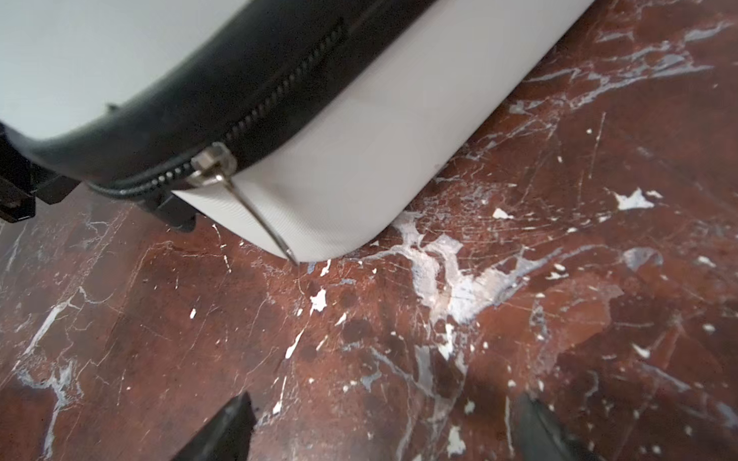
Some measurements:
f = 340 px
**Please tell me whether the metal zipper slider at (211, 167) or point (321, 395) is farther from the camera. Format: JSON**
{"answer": "point (321, 395)"}

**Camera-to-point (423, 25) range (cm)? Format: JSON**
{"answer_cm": 10.6}

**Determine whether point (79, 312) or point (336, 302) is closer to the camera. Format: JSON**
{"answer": "point (336, 302)"}

